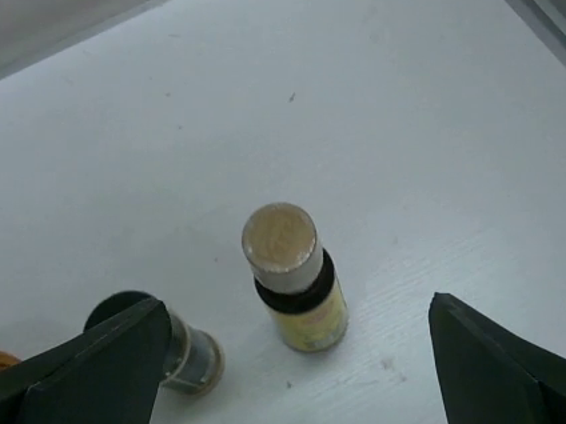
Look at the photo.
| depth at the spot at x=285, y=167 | 376 millimeters |
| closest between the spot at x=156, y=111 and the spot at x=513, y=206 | the spot at x=513, y=206 |
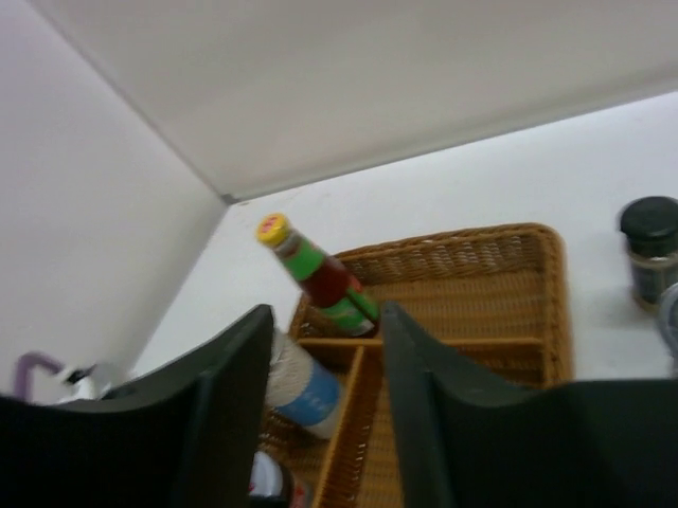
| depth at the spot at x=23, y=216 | 682 millimeters |
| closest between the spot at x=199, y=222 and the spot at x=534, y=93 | the spot at x=534, y=93 |
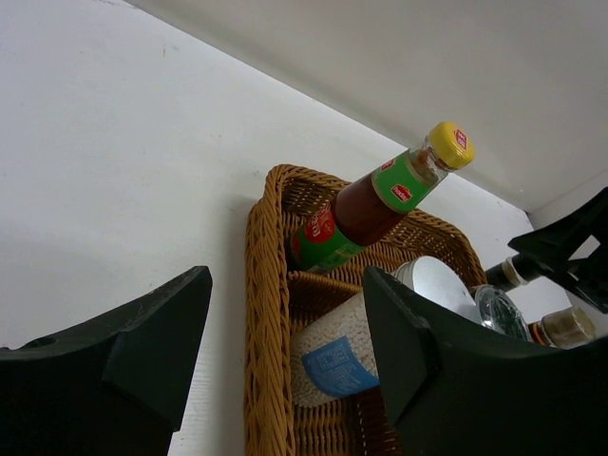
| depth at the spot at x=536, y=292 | 643 millimeters |
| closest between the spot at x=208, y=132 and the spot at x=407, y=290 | the spot at x=407, y=290 |
